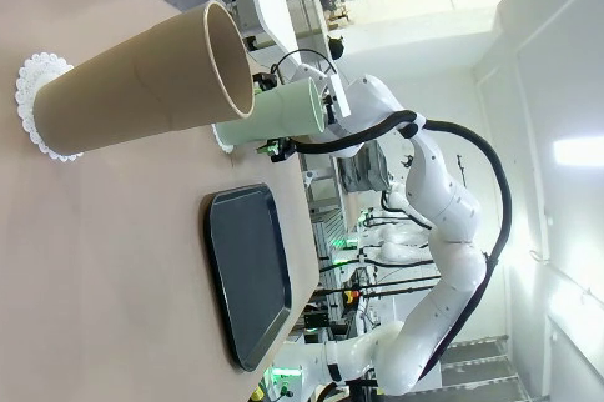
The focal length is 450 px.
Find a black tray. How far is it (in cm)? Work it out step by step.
Location: (241, 220)
Opposite edges: (233, 190), (265, 351)
Size in pixels = sqrt((265 - 233)^2 + (351 - 190)^2) = 164 px
True size: about 26.3 cm
Distance = focal length * true size / size in pixels = 450 * 26.3 / 164 = 72.2 cm
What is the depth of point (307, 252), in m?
1.176
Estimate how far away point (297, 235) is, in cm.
108.1
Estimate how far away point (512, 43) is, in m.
3.331
